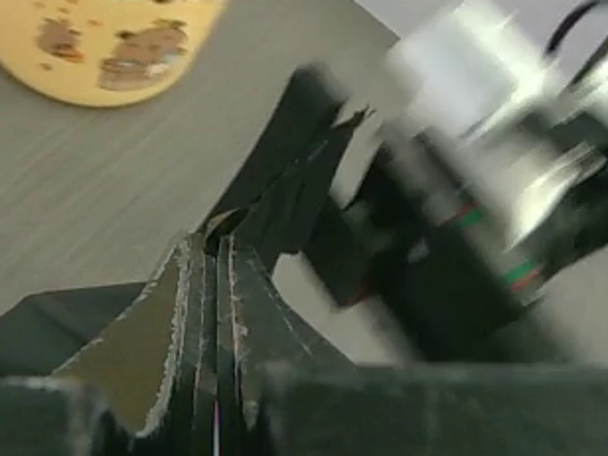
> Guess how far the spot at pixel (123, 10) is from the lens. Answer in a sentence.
I'd say 21.2 inches.
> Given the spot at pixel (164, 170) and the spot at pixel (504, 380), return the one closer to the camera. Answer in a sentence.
The spot at pixel (504, 380) is closer to the camera.
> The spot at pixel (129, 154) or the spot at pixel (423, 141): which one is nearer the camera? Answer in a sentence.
The nearer one is the spot at pixel (423, 141).
